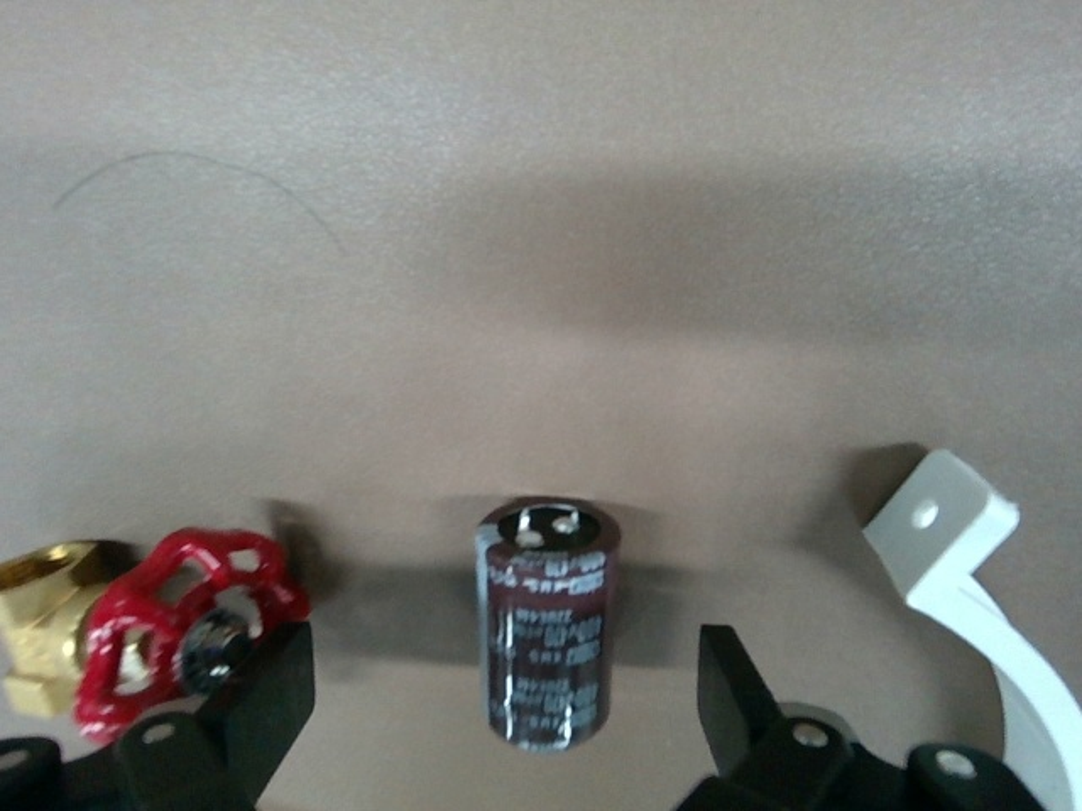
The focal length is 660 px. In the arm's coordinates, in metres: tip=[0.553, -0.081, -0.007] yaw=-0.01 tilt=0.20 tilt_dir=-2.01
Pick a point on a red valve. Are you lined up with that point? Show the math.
Red valve: pixel (129, 607)
Spot straight below the gripper: (505, 660)
Error right in the image: about -0.062 m
Error up in the image: about 0.038 m
Image right, in the arm's axes = (cos(yaw), sin(yaw)) = (cos(-0.01), sin(-0.01)) = (1.000, -0.010)
Image up, in the arm's axes = (-sin(yaw), cos(yaw)) = (0.010, 1.000)
Move = error right * image right + error up * image up = -0.062 * (1.000, -0.010) + 0.038 * (0.010, 1.000) = (-0.062, 0.039) m
Target = tip + move = (0.553, -0.081) + (-0.062, 0.039) = (0.491, -0.042) m
Length of the move = sqrt((-0.062)^2 + 0.039^2) = 0.073 m
Lined up (within 0.02 m)? 0.073 >= 0.02, so no
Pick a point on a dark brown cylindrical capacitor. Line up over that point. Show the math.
Dark brown cylindrical capacitor: pixel (546, 549)
Spot straight below the gripper: (505, 660)
Error right in the image: about 0.014 m
Error up in the image: about 0.043 m
Image right, in the arm's axes = (cos(yaw), sin(yaw)) = (cos(-0.01), sin(-0.01)) = (1.000, -0.010)
Image up, in the arm's axes = (-sin(yaw), cos(yaw)) = (0.010, 1.000)
Move = error right * image right + error up * image up = 0.014 * (1.000, -0.010) + 0.043 * (0.010, 1.000) = (0.014, 0.043) m
Target = tip + move = (0.553, -0.081) + (0.014, 0.043) = (0.567, -0.038) m
Length of the move = sqrt(0.014^2 + 0.043^2) = 0.045 m
Lined up before the move (within 0.02 m)? 0.045 >= 0.02, so no
